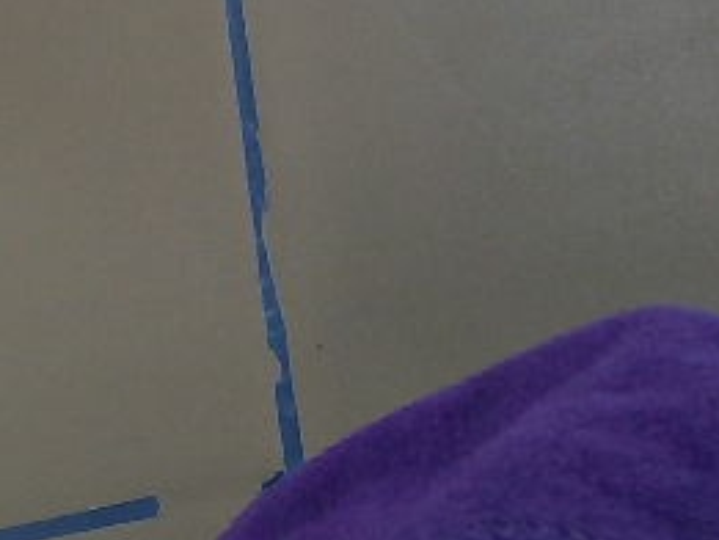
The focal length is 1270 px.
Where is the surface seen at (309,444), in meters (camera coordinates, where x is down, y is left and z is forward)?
(0.080, 0.023, 0.588)

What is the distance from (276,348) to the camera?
60.6 centimetres

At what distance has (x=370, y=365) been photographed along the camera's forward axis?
1.930ft

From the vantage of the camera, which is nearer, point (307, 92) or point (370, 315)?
point (370, 315)

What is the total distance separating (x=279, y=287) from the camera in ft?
2.01

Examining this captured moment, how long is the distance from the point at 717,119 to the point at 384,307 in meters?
0.17

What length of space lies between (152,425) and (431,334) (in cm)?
14.4

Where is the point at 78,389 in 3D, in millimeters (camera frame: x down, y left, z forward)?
(61, 142, 636)

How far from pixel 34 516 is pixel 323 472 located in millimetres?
316

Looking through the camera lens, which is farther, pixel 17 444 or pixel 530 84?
pixel 17 444

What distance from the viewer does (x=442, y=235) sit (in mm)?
593

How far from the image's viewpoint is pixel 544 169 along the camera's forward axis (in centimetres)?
58.4

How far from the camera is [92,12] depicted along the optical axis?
692mm

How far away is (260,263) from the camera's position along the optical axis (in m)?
0.62

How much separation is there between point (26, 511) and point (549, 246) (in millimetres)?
287

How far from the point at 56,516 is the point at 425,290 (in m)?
0.21

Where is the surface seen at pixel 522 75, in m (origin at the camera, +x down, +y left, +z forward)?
(-0.091, -0.075, 0.598)

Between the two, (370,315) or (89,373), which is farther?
(89,373)

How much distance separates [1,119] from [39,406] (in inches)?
6.61

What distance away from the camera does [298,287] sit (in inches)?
23.99

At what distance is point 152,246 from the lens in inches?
25.25
